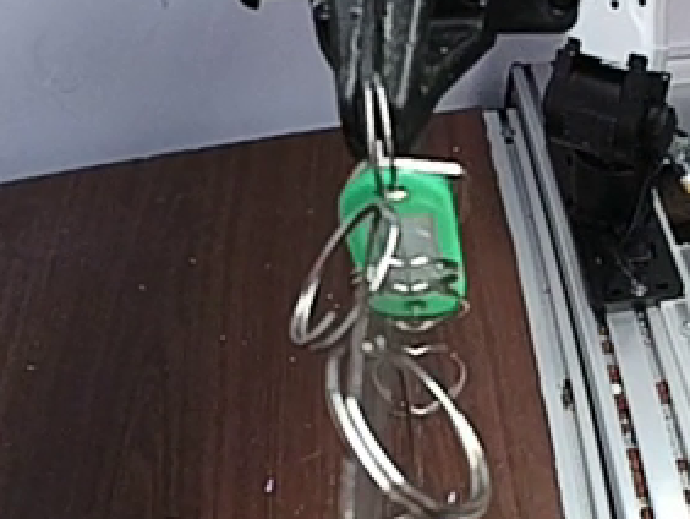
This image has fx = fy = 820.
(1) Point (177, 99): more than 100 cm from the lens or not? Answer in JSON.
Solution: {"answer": false}
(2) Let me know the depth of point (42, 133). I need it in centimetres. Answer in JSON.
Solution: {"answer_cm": 83.0}
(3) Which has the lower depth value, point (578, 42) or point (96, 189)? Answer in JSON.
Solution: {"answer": "point (578, 42)"}
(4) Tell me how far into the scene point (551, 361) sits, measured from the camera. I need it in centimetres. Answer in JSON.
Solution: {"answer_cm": 54.4}
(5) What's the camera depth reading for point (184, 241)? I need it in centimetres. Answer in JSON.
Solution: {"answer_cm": 68.7}
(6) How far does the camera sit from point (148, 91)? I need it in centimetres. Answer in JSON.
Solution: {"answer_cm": 79.4}
